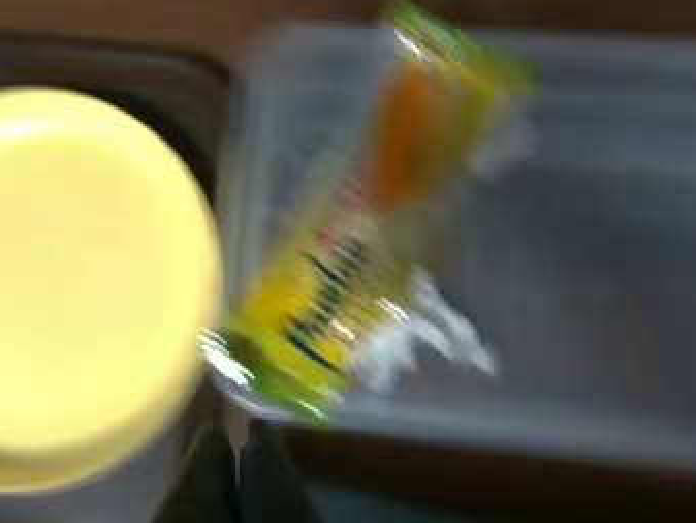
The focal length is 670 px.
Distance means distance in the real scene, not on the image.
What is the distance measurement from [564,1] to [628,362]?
0.18 metres

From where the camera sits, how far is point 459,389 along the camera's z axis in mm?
305

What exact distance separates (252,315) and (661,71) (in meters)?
0.17

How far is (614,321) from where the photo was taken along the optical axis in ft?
1.07

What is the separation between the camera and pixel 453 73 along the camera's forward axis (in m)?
0.22

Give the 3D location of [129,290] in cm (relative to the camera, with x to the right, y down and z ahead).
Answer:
(-10.3, 1.4, 30.5)

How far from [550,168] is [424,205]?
0.14 meters

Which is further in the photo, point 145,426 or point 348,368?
point 145,426

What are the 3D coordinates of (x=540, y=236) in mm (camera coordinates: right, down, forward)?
(86, -12, 330)

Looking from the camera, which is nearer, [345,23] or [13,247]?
[13,247]

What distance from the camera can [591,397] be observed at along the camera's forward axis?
0.32 meters

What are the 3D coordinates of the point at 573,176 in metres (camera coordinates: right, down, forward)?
(0.102, -0.040, 0.334)

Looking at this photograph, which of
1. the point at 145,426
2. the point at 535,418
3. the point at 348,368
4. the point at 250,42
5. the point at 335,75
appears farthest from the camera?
the point at 250,42

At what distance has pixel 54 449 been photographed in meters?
0.29

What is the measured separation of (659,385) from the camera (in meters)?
0.32

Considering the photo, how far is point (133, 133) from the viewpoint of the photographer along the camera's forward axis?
0.30m

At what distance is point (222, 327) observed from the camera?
0.22 m

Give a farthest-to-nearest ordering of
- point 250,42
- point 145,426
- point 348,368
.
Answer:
1. point 250,42
2. point 145,426
3. point 348,368

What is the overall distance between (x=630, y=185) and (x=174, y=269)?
0.704 ft

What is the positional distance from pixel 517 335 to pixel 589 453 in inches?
2.28

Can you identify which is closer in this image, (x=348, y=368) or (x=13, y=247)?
(x=348, y=368)

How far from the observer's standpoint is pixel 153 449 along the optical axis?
298mm

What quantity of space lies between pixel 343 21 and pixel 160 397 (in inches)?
8.16
